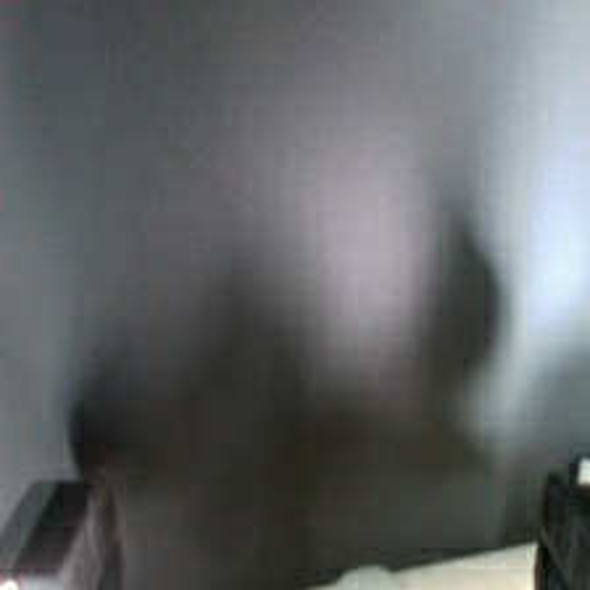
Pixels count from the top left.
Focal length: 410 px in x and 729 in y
Estimate the distance that separates the surface at (275, 375) and the surface at (56, 101). Report lengths in m.

0.048

distance from camera to the surface at (164, 114), in m?

0.070

Between the surface at (56, 101) and the surface at (572, 301), what's closest to the camera?

surface at (56, 101)

what is distance of the surface at (422, 111) to the camera
Report lengths in m.

0.076

The surface at (275, 375) is how far from the camera, in m?

0.087

